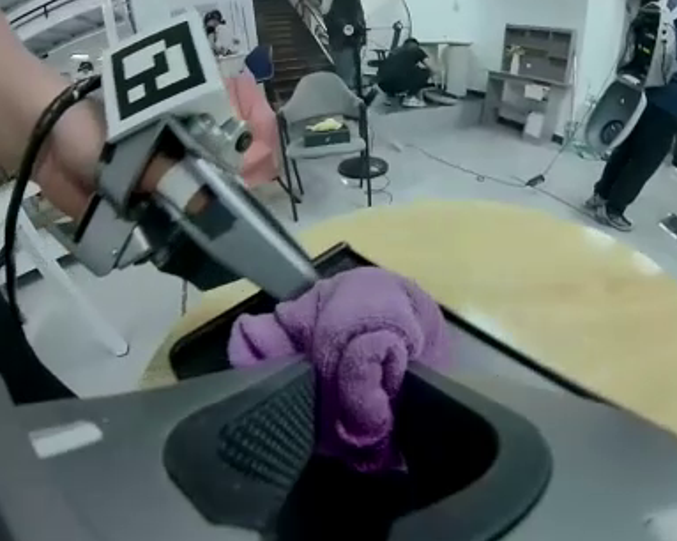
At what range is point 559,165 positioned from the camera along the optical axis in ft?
6.285

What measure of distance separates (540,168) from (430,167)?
1057 millimetres

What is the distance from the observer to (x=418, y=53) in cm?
233.7

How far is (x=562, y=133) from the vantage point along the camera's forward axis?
214.2cm

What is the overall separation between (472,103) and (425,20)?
1872 mm

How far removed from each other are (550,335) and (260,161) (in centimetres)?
159.5

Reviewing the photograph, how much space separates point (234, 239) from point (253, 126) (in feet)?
5.723

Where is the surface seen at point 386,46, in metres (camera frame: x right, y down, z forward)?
(0.825, -4.097, 3.785)

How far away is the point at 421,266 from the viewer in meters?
0.291

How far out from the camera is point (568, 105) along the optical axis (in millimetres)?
1922

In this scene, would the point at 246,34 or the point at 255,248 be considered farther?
the point at 246,34

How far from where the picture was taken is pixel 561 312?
0.698 feet

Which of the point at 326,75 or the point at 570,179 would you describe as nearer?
the point at 326,75

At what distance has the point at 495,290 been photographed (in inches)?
9.77

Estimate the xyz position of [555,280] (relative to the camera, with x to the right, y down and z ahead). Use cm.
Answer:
(23.6, 1.9, 24.0)

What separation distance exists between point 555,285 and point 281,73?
15.697 feet

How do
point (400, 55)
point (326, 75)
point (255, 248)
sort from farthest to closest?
point (400, 55) > point (326, 75) > point (255, 248)

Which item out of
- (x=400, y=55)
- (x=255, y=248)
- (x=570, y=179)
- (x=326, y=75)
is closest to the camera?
(x=255, y=248)

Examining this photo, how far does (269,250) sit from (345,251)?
0.068 meters

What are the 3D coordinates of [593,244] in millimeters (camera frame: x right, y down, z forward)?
(332, -20, 260)

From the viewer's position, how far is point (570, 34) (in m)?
1.462

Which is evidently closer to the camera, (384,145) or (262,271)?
(262,271)

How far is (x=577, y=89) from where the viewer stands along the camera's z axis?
1.766 meters
